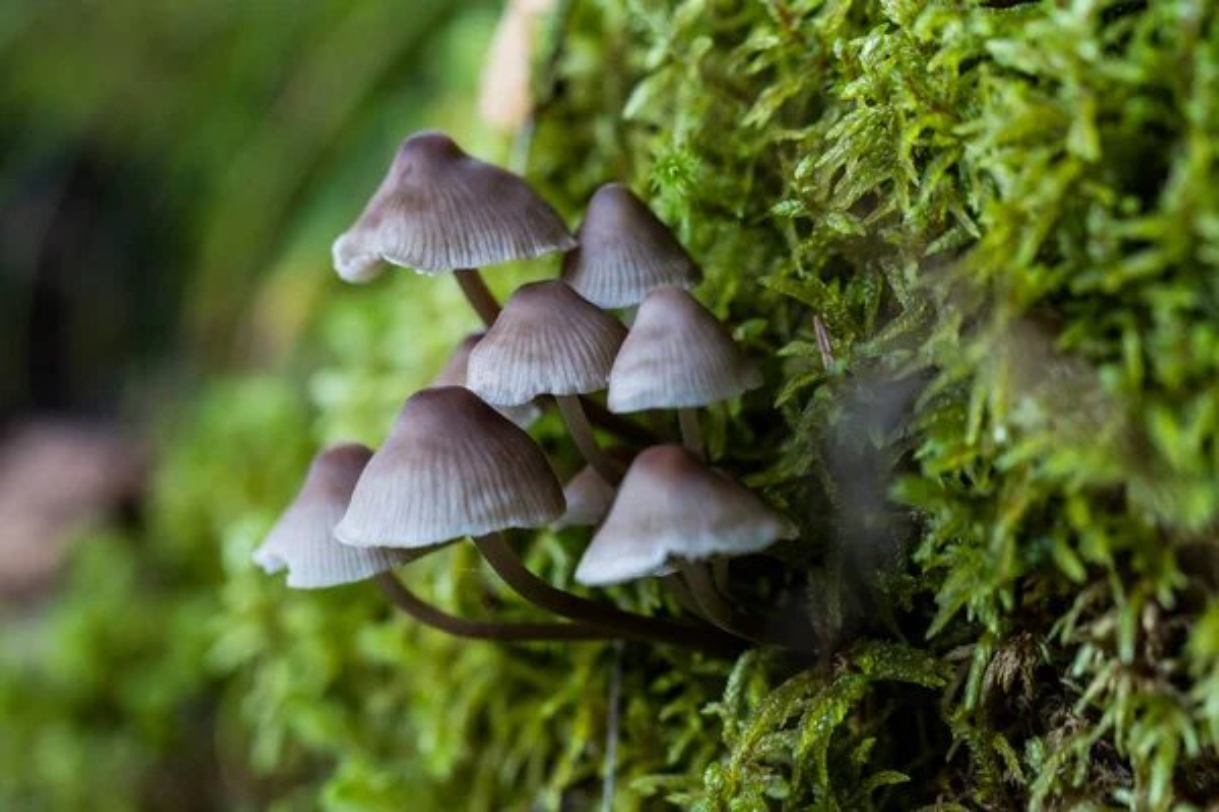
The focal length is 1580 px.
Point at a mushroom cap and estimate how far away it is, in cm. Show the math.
Position in the image: (447, 216)
Edge pixels: (336, 240), (551, 208)
Size in pixels = sqrt((551 - 336)^2 + (240 - 208)^2) = 217 px
True size ≈ 2.2 cm
Distance from the camera = focal length * true size / size in pixels = 1580 * 2.2 / 217 = 16.0 cm
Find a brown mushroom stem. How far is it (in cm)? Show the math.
Position in the image: (594, 607)
Edge pixels: (474, 540), (734, 650)
Size in pixels = sqrt((734 - 474)^2 + (650 - 540)^2) = 282 px
True size ≈ 2.9 cm
Distance from the camera = focal length * true size / size in pixels = 1580 * 2.9 / 282 = 16.2 cm
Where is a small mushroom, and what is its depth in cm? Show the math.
Position in the image: (376, 565)
Edge pixels: (287, 512), (604, 638)
Size in pixels = sqrt((604 - 287)^2 + (638 - 512)^2) = 341 px
True size ≈ 3.5 cm
Distance from the camera = focal length * true size / size in pixels = 1580 * 3.5 / 341 = 16.2 cm
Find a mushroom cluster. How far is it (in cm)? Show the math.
Position in the image: (506, 392)
Edge pixels: (405, 141), (653, 640)
Size in pixels = sqrt((653 - 405)^2 + (640 - 141)^2) = 557 px
True size ≈ 5.3 cm
Distance from the camera = focal length * true size / size in pixels = 1580 * 5.3 / 557 = 15.0 cm
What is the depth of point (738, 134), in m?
0.18
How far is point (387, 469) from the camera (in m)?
0.15
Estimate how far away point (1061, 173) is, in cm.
13.6
